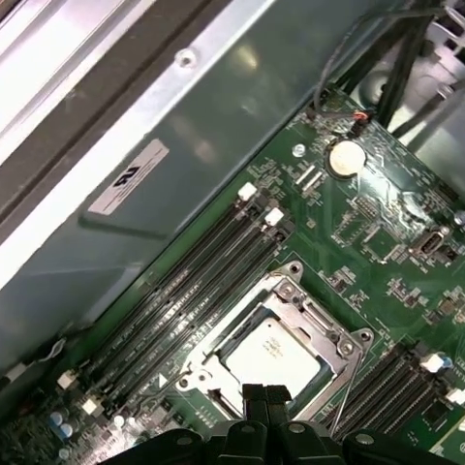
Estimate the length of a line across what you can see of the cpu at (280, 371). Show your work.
Physical size ≈ 4.4 cm
Endpoints: (245, 337), (301, 392)
Apparent size = √((301 - 245)² + (392 - 337)²) = 78 px
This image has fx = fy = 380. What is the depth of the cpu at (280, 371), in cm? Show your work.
Distance from the camera = focal length · physical size / apparent size = 380 · 4.4 / 78 = 21.4 cm
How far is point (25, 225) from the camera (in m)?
0.082
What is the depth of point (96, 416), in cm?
21.3
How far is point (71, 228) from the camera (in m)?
0.114
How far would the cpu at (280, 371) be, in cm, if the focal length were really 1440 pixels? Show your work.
Distance from the camera = focal length · physical size / apparent size = 1440 · 4.4 / 78 = 81.2 cm
